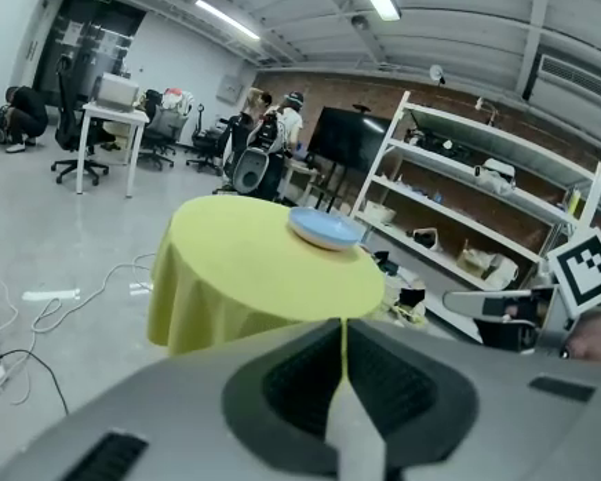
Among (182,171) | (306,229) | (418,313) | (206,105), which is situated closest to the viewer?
(306,229)

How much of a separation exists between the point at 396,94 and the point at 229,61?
167.16 inches

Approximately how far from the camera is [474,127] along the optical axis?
4.063 ft

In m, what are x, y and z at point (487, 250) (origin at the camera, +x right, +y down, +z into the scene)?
(1.960, 0.158, 1.674)

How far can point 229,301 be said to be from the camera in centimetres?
33.4

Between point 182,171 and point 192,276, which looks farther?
point 182,171

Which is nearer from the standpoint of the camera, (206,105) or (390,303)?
(390,303)

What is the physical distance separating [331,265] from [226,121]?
529.3cm

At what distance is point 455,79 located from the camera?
1.609m

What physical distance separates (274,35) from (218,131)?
2.398m

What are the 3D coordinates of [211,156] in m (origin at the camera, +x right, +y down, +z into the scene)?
(-1.730, -1.543, 3.719)

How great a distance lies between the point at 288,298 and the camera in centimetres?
38.2

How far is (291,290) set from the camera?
0.405 metres

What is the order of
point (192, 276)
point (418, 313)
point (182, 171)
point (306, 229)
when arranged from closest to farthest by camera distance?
1. point (192, 276)
2. point (306, 229)
3. point (418, 313)
4. point (182, 171)

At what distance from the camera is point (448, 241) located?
6.436 ft

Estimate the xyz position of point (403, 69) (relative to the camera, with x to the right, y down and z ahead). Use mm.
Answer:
(1313, -2344, 2043)

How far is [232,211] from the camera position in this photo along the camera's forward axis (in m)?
0.620

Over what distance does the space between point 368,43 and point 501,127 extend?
6.698 feet

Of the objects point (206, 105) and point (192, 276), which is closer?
point (192, 276)

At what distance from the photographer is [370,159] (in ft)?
7.145

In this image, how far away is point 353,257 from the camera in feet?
2.126

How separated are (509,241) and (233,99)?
6087mm

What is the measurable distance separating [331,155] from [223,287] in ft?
8.385
